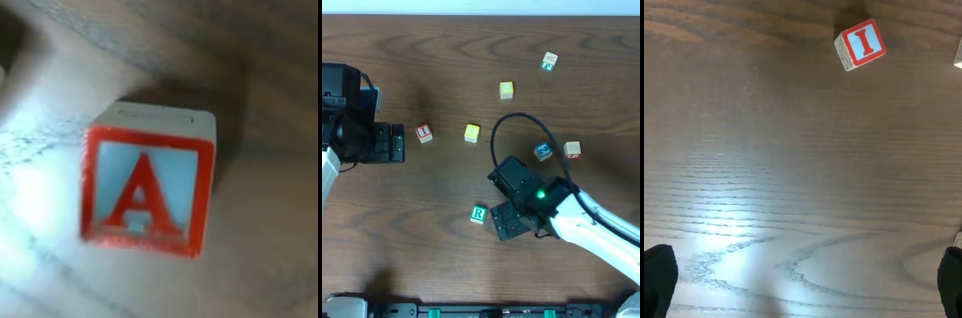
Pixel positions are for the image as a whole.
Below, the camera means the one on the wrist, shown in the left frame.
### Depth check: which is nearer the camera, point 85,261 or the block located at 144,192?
The block located at 144,192.

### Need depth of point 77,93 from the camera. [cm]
13.4 cm.

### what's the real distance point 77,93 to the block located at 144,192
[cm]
4.4 cm.

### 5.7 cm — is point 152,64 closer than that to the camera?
No.

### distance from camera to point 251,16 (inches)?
4.9 in.

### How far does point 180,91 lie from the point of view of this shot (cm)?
13.1 cm.

